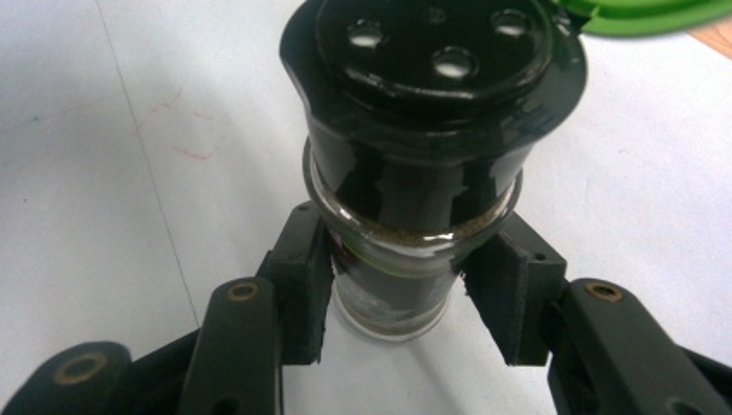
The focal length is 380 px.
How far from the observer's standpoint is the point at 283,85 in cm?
19.5

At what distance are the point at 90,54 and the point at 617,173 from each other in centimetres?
27.7

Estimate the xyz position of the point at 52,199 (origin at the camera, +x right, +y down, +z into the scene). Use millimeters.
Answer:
(-133, -3, 158)

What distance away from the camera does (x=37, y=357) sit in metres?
0.126

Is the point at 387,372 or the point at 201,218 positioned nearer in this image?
the point at 387,372

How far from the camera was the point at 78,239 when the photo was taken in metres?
0.149

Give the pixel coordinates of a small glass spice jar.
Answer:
(392, 286)

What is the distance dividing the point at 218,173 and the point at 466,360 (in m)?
0.126

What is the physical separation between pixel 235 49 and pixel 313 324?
18.8cm

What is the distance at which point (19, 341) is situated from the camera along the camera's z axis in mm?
129

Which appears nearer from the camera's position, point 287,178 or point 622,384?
point 622,384

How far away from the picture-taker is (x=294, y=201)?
159mm

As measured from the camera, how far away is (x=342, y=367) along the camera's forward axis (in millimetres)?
125

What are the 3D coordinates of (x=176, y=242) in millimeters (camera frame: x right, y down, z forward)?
(-75, 14, 148)

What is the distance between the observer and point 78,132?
0.178m

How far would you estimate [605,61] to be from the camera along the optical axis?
205mm

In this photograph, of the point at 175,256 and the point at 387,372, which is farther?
the point at 175,256

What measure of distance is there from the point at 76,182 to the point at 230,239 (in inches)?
3.05
